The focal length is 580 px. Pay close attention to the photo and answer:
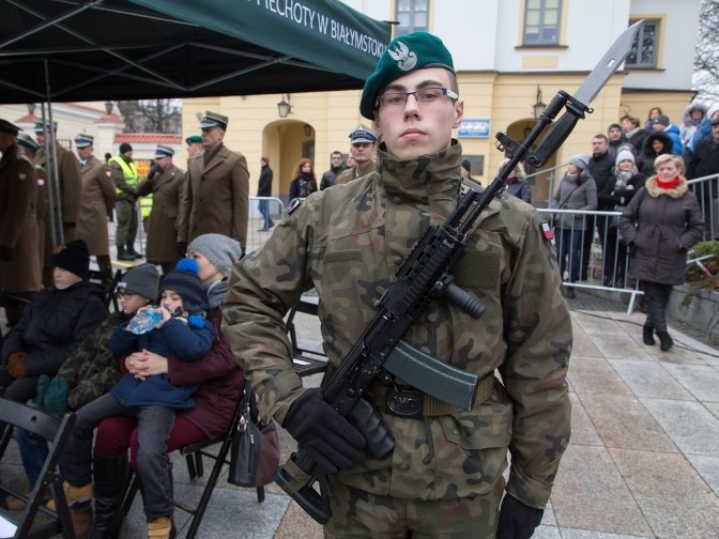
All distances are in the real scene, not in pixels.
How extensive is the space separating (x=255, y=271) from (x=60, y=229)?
14.7ft

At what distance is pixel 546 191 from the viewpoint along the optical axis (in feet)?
64.1

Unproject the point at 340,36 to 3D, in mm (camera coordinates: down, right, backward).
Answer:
(-1503, -123, -3775)

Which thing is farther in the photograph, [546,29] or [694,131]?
[546,29]

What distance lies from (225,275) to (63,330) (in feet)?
3.31

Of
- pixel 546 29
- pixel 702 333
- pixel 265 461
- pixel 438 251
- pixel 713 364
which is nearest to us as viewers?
pixel 438 251

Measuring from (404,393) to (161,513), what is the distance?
1607mm

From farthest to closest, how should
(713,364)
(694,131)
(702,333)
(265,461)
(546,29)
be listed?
(546,29), (694,131), (702,333), (713,364), (265,461)

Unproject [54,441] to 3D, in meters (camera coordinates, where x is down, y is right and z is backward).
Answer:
(0.66, -1.18, -2.20)

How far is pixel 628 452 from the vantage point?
3.84m

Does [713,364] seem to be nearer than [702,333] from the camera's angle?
Yes

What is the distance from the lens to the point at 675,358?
5823 millimetres

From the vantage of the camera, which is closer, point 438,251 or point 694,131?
point 438,251

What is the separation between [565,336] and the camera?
1611 millimetres

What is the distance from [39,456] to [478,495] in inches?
88.8

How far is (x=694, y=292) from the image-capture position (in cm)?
697

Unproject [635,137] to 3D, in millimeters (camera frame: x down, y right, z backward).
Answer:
(-2234, 4643, -10143)

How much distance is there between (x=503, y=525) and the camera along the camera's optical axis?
164 centimetres

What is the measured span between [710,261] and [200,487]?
264 inches

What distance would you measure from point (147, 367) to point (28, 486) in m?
1.16

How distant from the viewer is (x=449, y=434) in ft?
5.05

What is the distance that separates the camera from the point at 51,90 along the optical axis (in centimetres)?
537

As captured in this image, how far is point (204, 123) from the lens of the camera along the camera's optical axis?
560cm
